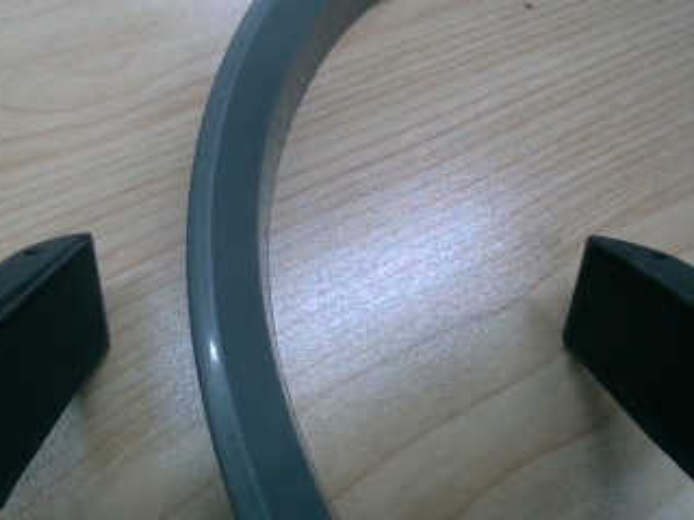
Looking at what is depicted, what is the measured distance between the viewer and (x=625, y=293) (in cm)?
7.7

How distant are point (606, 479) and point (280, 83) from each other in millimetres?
100

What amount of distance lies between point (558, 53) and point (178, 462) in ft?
0.456

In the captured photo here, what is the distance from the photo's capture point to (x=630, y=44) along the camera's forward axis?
0.453 ft

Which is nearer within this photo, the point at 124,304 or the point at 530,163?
the point at 124,304

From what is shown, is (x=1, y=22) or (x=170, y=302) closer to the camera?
(x=170, y=302)

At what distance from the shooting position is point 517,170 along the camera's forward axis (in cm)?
11.7

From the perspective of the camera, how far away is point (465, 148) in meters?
0.118

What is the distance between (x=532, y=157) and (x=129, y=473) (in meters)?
0.113

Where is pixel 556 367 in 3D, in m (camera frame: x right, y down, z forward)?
(0.042, 0.022, 0.099)

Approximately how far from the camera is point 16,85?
0.371 ft

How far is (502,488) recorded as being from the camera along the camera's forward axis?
89mm

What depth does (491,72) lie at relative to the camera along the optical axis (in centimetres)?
12.9

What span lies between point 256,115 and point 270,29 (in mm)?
22

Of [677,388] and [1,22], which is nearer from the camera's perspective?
[677,388]

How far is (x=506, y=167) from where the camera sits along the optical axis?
11.7 cm

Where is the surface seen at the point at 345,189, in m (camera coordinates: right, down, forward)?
(-0.001, -0.016, 0.110)
